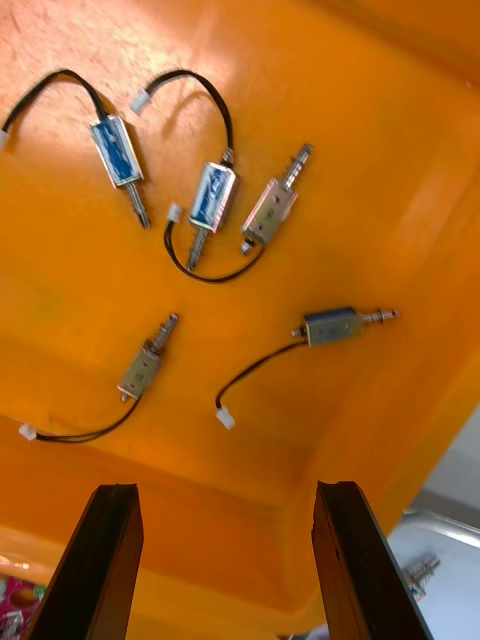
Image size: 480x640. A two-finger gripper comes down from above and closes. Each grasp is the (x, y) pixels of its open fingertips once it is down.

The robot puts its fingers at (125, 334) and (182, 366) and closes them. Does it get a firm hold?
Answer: Yes

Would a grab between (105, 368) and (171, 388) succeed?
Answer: Yes

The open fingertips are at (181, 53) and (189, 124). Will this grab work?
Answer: Yes

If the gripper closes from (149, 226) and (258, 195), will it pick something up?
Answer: No

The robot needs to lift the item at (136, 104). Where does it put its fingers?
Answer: [[113, 110], [261, 213]]

